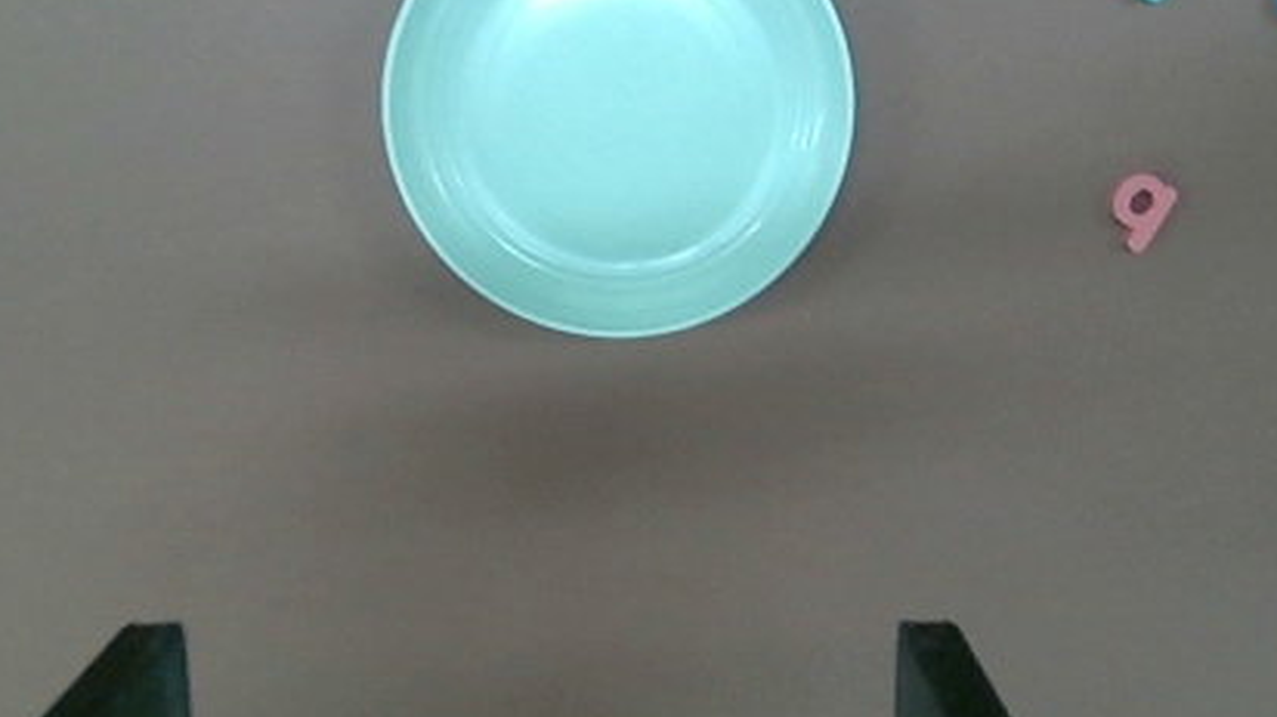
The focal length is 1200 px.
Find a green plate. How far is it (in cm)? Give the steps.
Position in the image: (616, 60)
Opposite edges: (384, 103), (851, 103)
Apparent size = 851 − 384 = 467 px
Physical size ≈ 19.6 cm
Depth = focal length × physical size / apparent size = 1200 × 19.6 / 467 = 50.4 cm
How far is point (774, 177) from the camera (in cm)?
52.3
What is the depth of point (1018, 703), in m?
0.575
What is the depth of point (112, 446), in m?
0.557
